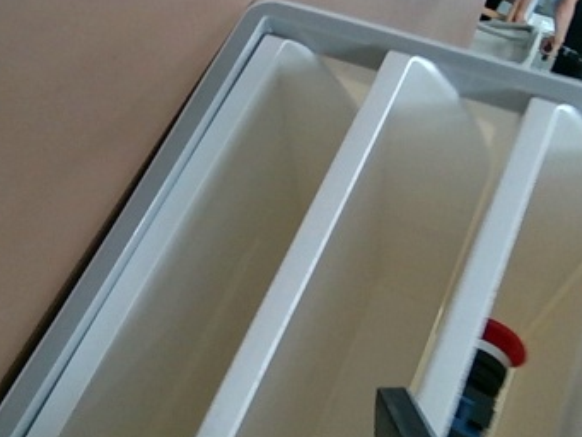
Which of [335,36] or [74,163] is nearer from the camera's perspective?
[74,163]

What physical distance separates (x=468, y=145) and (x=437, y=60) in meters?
0.059

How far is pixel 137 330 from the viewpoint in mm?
292

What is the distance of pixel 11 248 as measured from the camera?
0.233m

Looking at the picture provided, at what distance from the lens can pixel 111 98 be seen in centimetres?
25.4

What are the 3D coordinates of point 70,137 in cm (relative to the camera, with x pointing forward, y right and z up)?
(24.0, -8.3, 3.0)

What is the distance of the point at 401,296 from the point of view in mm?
581

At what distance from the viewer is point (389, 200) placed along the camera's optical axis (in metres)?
0.447

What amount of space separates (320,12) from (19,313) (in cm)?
20.2

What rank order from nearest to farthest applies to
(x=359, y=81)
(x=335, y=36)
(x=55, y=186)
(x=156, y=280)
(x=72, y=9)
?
(x=72, y=9) → (x=55, y=186) → (x=156, y=280) → (x=335, y=36) → (x=359, y=81)

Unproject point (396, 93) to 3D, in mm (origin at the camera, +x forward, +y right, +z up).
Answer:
(304, 48, 58)

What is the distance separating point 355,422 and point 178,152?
0.335 meters

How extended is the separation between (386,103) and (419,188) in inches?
4.96

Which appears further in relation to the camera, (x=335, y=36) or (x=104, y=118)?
(x=335, y=36)

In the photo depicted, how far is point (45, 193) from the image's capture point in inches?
9.44

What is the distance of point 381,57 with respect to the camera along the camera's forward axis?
12.79 inches

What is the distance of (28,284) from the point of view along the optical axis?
253mm

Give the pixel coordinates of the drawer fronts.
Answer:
[239, 422]
